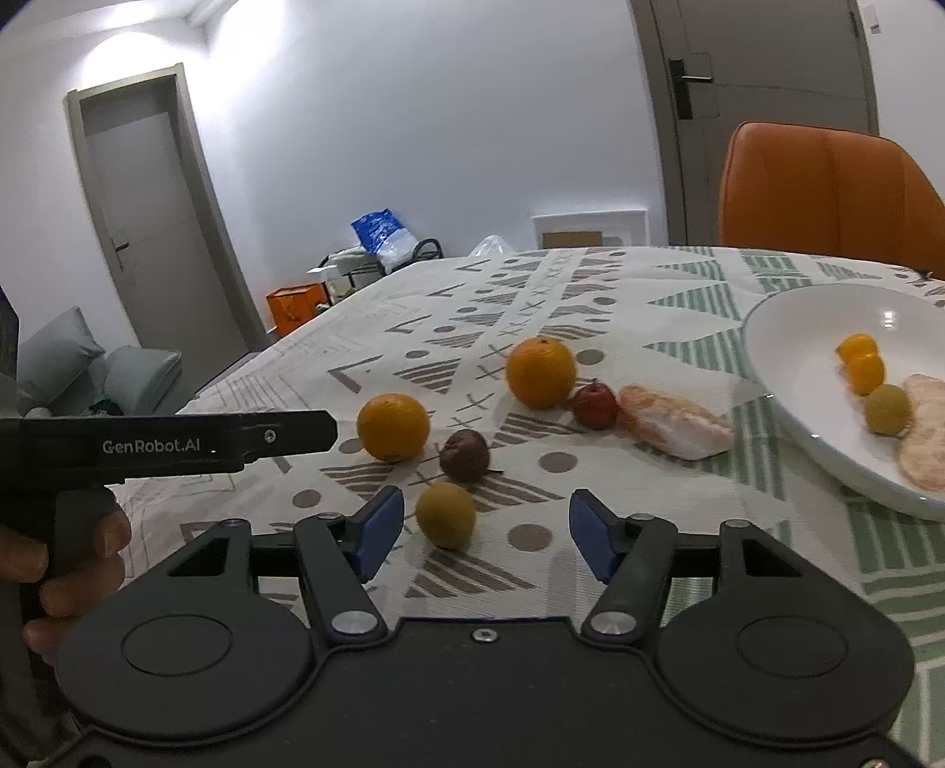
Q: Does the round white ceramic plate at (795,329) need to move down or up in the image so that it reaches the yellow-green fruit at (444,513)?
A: down
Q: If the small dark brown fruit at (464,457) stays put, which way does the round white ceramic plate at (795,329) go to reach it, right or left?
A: left
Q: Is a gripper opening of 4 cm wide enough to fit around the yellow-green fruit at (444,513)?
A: Yes
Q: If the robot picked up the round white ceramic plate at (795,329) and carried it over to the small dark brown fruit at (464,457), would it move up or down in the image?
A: down
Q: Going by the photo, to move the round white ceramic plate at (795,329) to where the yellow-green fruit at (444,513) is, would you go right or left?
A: left
